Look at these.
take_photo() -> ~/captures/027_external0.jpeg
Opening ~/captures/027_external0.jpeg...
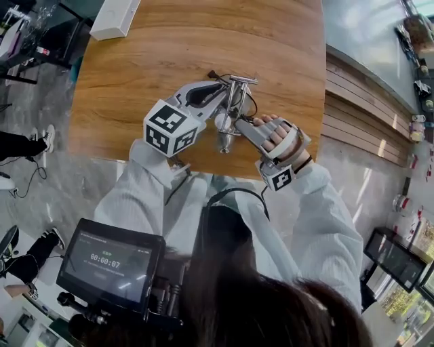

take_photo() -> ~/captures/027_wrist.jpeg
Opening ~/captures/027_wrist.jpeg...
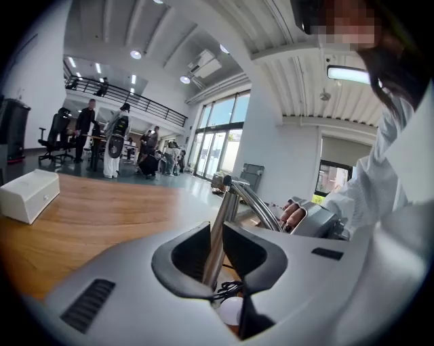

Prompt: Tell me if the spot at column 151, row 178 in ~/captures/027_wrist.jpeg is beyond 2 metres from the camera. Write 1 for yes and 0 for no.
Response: 1

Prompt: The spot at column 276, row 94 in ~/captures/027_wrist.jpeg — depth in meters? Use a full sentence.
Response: The spot at column 276, row 94 in ~/captures/027_wrist.jpeg sits 1.64 metres from the camera.

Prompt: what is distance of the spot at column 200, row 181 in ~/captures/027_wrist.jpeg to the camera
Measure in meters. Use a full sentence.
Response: The spot at column 200, row 181 in ~/captures/027_wrist.jpeg sits 4.12 metres from the camera.

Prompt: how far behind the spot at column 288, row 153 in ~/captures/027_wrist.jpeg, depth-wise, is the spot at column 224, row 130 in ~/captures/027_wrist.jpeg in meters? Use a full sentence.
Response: Relative to the camera, the spot at column 224, row 130 in ~/captures/027_wrist.jpeg is deeper than the spot at column 288, row 153 in ~/captures/027_wrist.jpeg by 1.99 metres.

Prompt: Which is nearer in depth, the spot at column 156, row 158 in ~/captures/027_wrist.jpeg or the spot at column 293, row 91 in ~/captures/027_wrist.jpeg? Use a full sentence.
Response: Of the spot at column 156, row 158 in ~/captures/027_wrist.jpeg and the spot at column 293, row 91 in ~/captures/027_wrist.jpeg, the one in front from the camera's view is the spot at column 293, row 91 in ~/captures/027_wrist.jpeg.

